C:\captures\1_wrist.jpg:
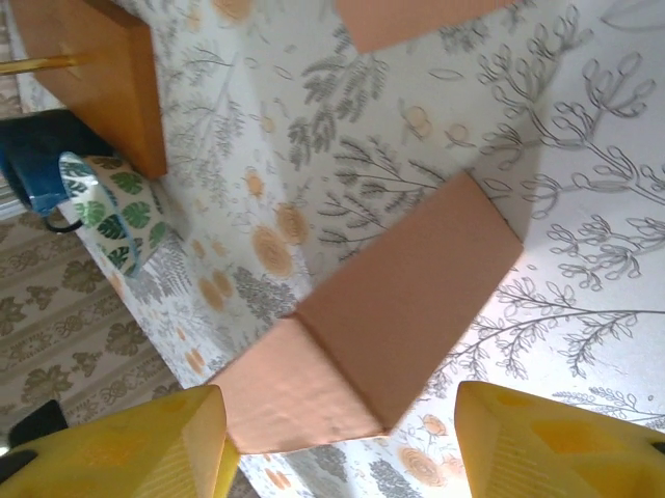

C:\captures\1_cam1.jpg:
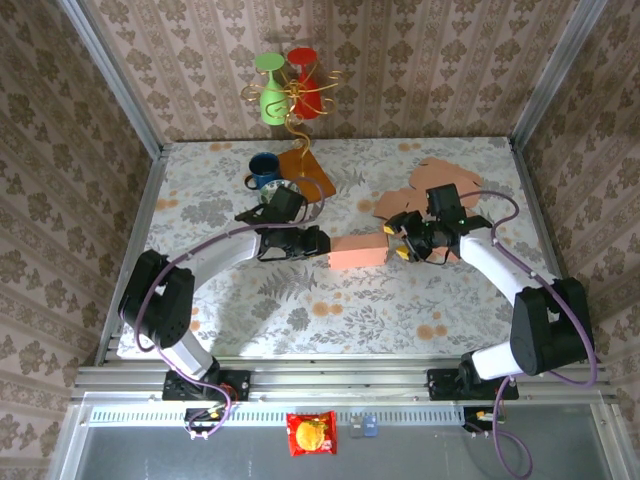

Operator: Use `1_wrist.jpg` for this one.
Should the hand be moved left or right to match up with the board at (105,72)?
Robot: Left.
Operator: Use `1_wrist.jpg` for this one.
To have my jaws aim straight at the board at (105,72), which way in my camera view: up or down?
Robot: Up.
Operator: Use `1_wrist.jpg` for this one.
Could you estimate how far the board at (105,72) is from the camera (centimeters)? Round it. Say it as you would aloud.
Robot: Thirty centimetres.
